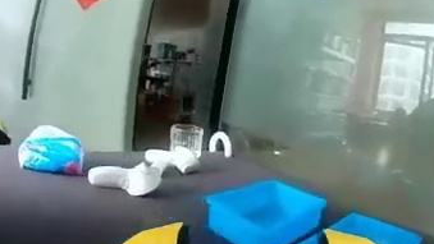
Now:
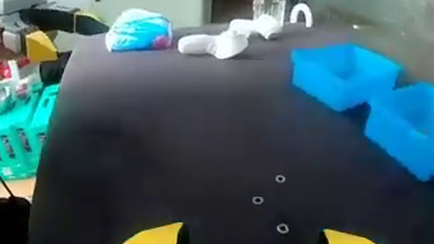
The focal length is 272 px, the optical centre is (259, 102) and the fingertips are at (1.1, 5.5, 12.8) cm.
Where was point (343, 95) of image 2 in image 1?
[265, 240]
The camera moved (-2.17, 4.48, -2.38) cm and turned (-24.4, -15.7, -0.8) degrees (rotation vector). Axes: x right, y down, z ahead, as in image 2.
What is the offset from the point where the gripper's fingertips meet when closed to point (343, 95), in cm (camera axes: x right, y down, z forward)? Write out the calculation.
Same point in image 1: (265, 240)
Lens distortion: too large to triangulate
Depth by eye ~ 36.6 cm
Right of the camera ~ 11.8 cm
Down from the camera ~ -1.1 cm
From the fingertips = (right, down, depth) - fingertips = (11.8, -1.1, 36.6) - (1.1, 5.5, 12.8) = (10.7, -6.6, 23.8) cm
Would the fingertips close on that exact spot? no
